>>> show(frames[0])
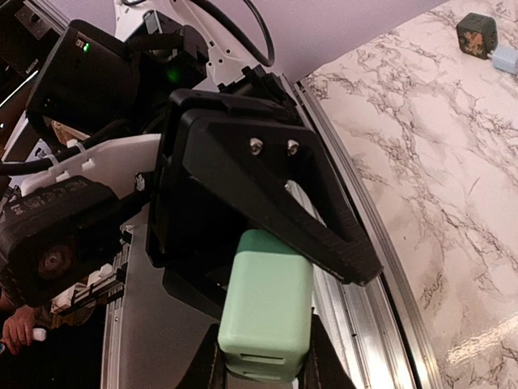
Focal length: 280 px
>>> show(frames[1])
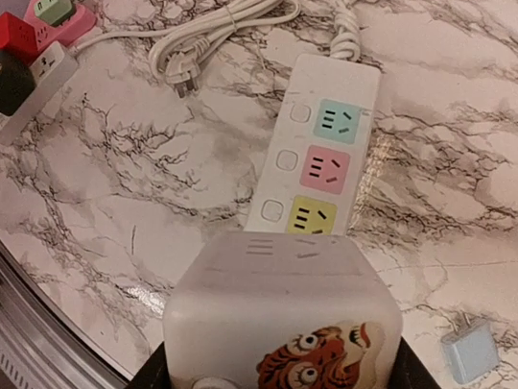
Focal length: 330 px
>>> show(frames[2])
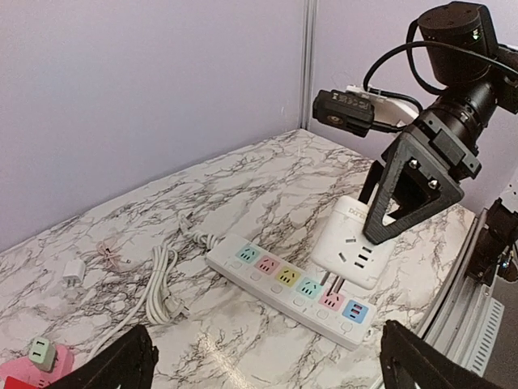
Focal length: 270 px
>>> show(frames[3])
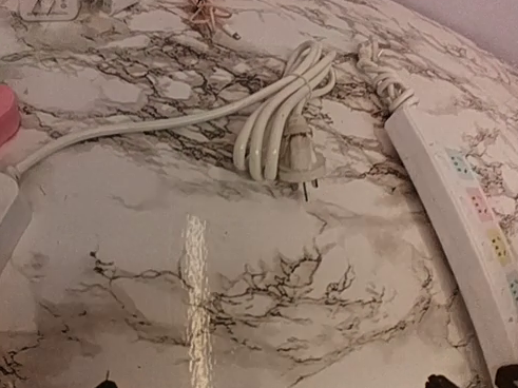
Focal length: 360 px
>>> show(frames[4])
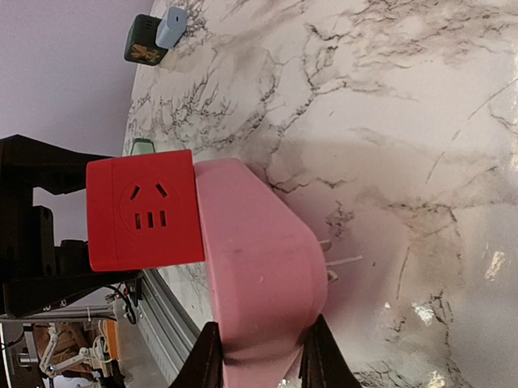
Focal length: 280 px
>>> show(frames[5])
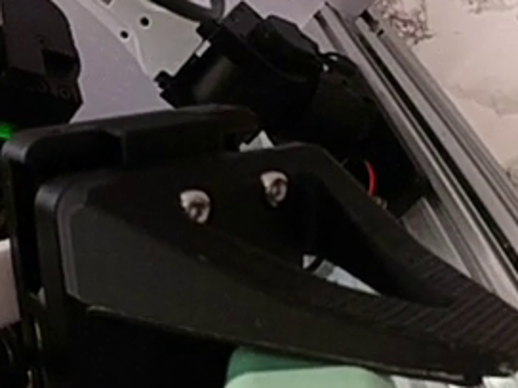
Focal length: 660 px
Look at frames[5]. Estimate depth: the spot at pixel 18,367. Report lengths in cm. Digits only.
13.8
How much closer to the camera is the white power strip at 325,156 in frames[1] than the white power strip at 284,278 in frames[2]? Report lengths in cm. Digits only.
17.9
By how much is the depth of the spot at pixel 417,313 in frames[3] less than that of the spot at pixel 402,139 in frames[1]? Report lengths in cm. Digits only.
3.8
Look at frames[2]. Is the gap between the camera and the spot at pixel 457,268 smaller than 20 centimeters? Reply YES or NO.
NO
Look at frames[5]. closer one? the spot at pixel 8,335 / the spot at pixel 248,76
spot at pixel 8,335
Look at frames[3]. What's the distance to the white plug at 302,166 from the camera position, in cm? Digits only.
22.6
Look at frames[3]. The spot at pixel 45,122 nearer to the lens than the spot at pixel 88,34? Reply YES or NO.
YES
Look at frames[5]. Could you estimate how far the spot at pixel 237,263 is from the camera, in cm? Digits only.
10.9
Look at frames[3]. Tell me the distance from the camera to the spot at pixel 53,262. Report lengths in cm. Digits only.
18.0
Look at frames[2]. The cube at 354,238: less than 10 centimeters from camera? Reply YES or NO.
NO
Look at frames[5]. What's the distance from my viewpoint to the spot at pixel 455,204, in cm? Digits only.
38.6
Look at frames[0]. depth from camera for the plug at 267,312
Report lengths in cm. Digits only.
7.4
